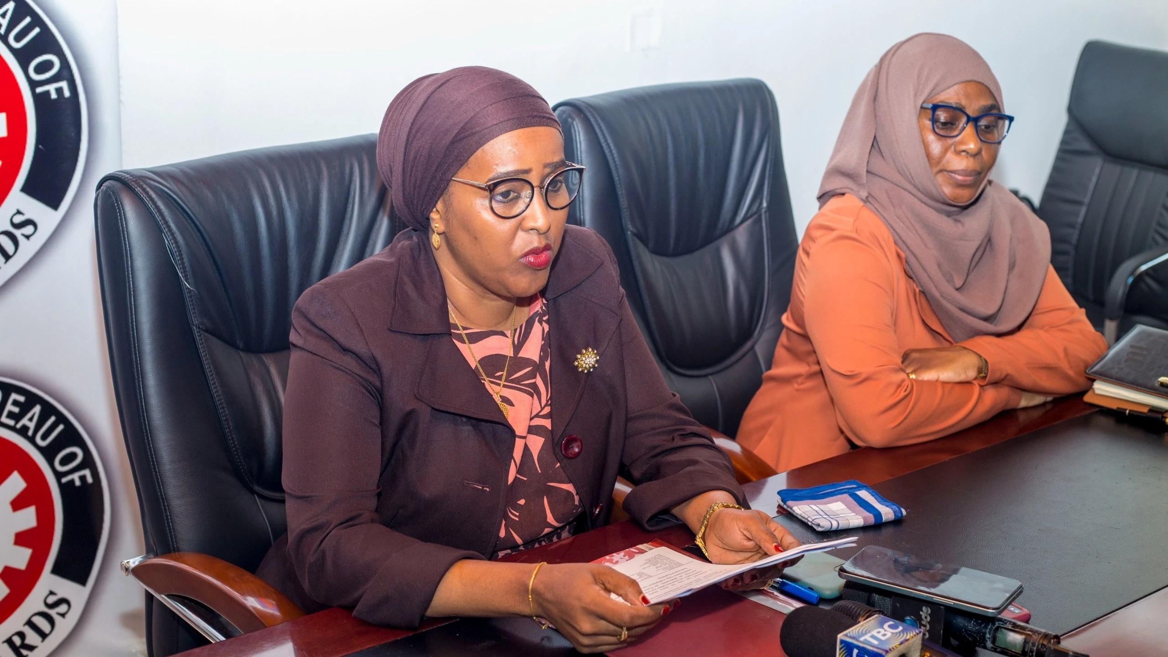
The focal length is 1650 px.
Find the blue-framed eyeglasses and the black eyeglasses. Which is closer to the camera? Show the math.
Blue-framed eyeglasses: at (962, 118), depth ≈ 212.8 cm
Black eyeglasses: at (524, 190), depth ≈ 162.9 cm
Depths: 162.9 < 212.8
Closer to the camera: black eyeglasses
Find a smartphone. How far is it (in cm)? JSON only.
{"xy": [931, 580], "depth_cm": 145.3}
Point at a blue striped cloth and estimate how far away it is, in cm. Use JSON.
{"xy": [840, 506], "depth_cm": 166.3}
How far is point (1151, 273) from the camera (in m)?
2.815
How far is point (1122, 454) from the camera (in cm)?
183.7
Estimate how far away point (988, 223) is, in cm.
221.4
